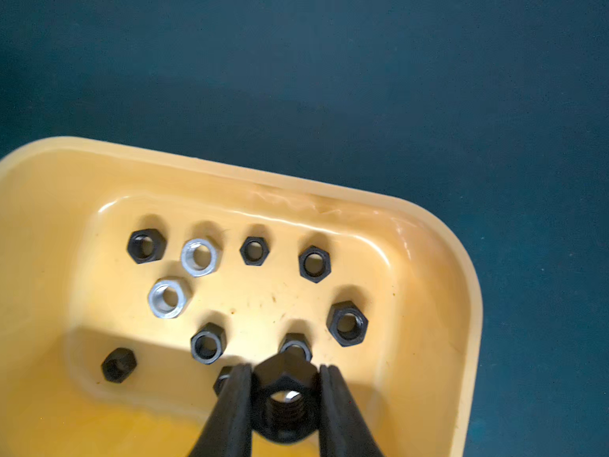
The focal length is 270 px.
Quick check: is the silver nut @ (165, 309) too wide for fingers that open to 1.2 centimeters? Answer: Yes
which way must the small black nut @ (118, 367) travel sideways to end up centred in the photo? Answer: Right
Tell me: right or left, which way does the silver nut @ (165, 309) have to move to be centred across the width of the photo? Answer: Right
